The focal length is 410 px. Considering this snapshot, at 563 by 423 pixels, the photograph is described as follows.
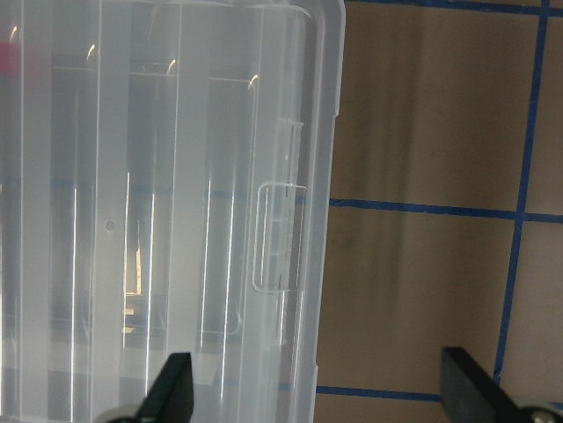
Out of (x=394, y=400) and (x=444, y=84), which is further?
(x=394, y=400)

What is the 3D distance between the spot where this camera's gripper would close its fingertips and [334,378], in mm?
396

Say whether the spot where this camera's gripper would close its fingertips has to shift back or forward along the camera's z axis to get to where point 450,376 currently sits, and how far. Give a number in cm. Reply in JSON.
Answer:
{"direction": "back", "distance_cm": 2.4}

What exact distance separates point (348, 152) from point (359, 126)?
3.2 centimetres

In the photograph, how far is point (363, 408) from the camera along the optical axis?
20.68 inches

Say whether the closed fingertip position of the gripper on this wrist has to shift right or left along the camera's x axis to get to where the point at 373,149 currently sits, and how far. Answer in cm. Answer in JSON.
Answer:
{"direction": "right", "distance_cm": 9.6}

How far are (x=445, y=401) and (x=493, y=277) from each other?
1.370ft

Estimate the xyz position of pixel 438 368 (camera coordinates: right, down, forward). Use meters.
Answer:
(0.197, 0.199, 0.519)

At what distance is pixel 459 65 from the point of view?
479 millimetres

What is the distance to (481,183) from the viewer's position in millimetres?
494

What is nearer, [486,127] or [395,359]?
[486,127]

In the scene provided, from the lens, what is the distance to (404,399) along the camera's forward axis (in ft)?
1.72

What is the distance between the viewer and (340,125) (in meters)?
0.49

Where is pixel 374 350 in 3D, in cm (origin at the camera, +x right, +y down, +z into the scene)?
(11.5, 17.5, 51.7)

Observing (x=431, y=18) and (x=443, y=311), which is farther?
(x=443, y=311)

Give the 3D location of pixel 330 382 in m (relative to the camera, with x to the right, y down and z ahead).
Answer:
(0.060, 0.217, 0.522)

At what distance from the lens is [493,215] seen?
1.632 feet

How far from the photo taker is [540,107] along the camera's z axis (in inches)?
19.03

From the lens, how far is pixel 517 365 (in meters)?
0.52

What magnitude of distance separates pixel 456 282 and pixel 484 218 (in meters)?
0.09

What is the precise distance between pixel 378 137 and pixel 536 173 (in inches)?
7.68

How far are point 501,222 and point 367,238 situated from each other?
16.5 centimetres

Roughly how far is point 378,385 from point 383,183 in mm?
257

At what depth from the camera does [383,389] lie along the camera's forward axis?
522 millimetres

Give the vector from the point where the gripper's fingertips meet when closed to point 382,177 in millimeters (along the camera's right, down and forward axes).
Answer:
(108, -99, 334)
